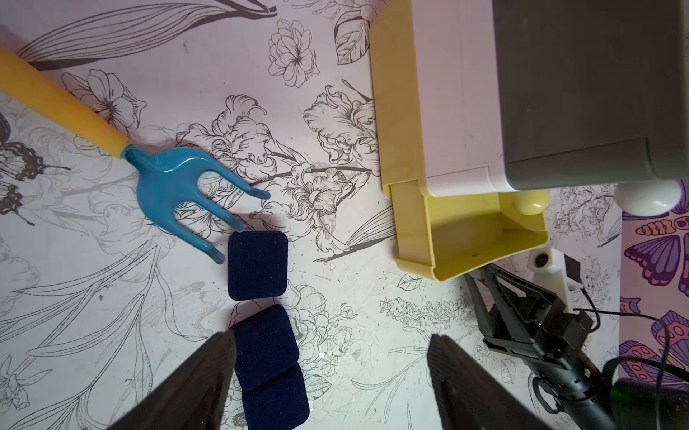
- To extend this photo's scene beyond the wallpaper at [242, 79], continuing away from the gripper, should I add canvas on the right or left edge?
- left
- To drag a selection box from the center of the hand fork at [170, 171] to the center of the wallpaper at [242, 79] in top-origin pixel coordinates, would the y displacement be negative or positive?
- negative
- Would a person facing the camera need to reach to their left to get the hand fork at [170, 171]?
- no
